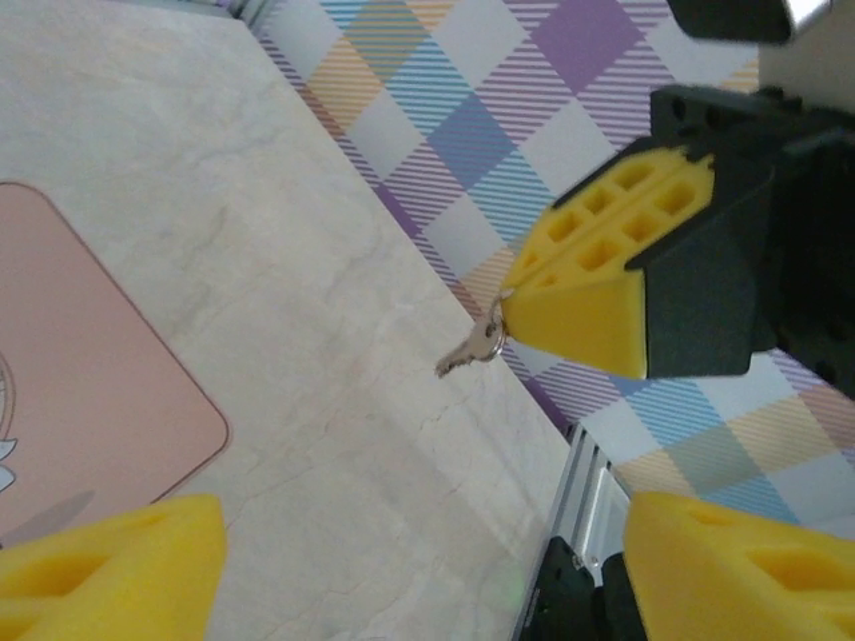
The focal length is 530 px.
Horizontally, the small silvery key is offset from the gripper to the right.
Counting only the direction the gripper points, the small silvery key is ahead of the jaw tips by 2.7 inches.
